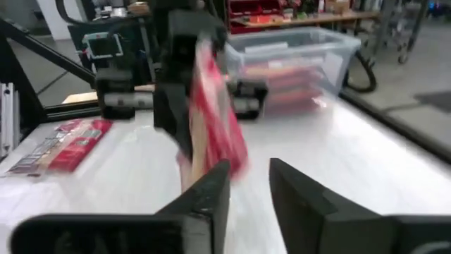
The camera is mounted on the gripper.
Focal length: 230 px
Which direction, left or right, aligns the end effector with the bin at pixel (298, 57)? -> To line up with the bin, the gripper must shift right.
Tool frame: the bin's up/down offset from the tool axis? -> The gripper-frame vertical offset from the gripper line to the bin comes out to 0.03 m up.
Would moving the gripper 0.57 m in its pointing direction leave it still before the bin? -> Nope.
